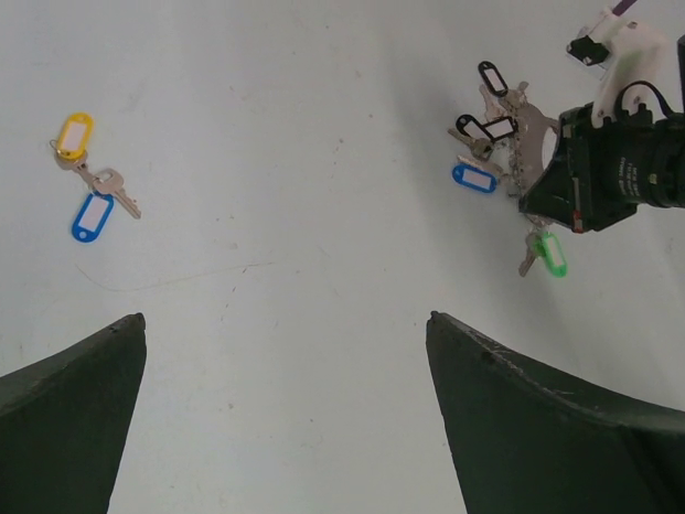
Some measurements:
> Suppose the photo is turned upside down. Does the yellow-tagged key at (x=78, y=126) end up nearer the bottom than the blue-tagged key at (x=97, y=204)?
yes
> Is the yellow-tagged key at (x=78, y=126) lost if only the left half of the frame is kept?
no
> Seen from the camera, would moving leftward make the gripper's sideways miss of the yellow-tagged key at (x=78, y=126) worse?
no
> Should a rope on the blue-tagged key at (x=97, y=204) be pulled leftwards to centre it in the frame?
no
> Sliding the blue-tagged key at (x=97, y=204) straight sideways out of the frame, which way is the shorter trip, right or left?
left
